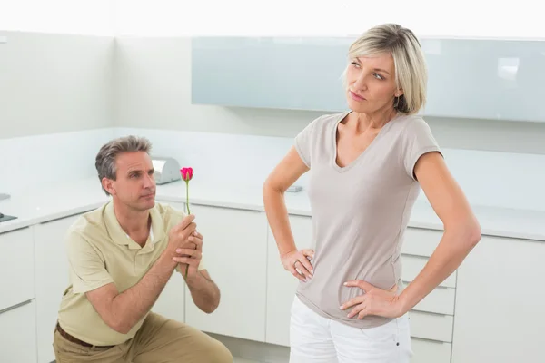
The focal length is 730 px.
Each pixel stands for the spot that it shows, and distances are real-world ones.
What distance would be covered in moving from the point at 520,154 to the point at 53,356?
2.38m

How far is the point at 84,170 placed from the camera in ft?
13.8

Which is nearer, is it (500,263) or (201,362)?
(201,362)

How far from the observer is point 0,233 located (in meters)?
2.90

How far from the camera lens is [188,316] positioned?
366 cm

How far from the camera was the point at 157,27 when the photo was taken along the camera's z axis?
4191 millimetres

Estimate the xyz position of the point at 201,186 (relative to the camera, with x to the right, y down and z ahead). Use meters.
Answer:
(-0.38, 0.03, 3.93)

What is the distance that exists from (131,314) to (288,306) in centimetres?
128

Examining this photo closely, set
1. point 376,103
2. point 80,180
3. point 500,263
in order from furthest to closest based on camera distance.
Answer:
point 80,180
point 500,263
point 376,103

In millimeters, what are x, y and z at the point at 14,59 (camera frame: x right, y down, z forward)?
(-1276, -605, 3613)

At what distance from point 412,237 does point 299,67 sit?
38.8 inches

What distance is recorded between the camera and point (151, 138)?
4.27m

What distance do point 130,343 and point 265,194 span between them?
0.78 meters

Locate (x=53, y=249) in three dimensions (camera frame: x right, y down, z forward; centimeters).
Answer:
(-96, 30, 319)

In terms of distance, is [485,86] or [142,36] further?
[142,36]

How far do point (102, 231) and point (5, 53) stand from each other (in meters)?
1.57

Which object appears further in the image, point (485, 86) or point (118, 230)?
point (485, 86)

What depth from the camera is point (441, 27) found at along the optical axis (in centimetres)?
361

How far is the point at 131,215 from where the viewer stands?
2484 mm

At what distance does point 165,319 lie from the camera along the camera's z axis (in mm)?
2646

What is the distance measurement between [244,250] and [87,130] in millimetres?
1312

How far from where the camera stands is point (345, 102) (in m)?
3.40

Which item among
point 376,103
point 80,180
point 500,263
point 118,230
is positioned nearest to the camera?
point 376,103
